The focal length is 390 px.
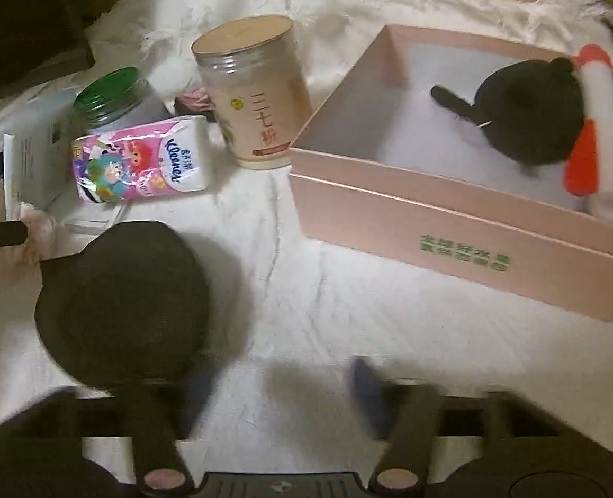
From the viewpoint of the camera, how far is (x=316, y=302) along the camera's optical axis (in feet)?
0.727

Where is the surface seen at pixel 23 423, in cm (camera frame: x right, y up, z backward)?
(-5.9, -3.6, -6.2)

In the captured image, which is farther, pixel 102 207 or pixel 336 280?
pixel 102 207

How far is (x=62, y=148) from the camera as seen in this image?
300 millimetres

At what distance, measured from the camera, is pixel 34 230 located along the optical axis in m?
0.263

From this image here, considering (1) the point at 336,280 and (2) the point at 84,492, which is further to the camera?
(1) the point at 336,280

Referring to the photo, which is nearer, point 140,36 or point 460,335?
point 460,335

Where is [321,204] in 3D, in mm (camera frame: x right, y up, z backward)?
(8, 24, -219)

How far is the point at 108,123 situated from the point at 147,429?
0.908ft

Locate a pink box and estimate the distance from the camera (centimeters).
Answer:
[467, 230], 18.3 centimeters

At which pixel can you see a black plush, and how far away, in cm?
(525, 108), 23.1 cm

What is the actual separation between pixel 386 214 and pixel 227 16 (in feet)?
0.937

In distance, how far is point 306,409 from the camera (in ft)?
0.603

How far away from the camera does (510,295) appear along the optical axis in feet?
0.672

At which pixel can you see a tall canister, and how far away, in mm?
(255,92), 248 mm

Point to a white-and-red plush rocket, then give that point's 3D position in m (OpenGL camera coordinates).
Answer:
[610,145], at (0.180, 0.063, -0.178)

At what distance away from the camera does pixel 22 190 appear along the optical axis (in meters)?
0.261

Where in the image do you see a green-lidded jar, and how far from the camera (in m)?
(112, 95), 0.267 m

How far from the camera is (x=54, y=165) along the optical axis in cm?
29.6

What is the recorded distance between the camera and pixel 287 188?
28.1 cm

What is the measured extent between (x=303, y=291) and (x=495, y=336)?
0.111 m

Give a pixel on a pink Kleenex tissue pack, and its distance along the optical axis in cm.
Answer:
[141, 161], 26.4 cm

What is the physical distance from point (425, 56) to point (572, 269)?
23.4 cm
